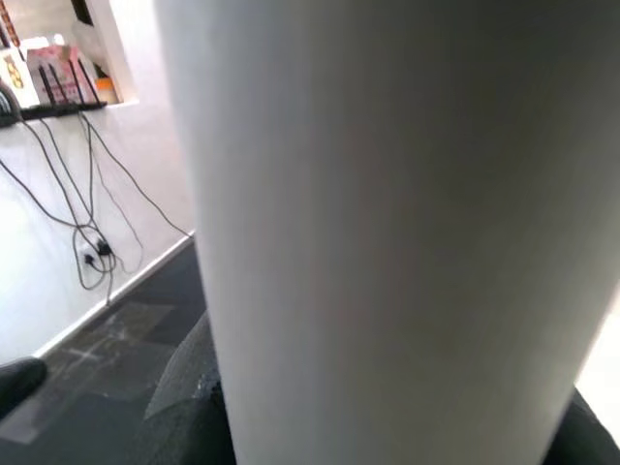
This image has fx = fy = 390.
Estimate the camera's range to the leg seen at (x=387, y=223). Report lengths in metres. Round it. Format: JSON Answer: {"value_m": 0.05}
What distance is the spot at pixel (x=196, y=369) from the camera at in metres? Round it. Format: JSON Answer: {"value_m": 0.07}
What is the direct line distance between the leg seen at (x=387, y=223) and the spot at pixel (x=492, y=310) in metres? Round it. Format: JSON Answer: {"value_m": 0.02}
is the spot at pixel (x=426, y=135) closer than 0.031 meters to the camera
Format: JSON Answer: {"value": false}
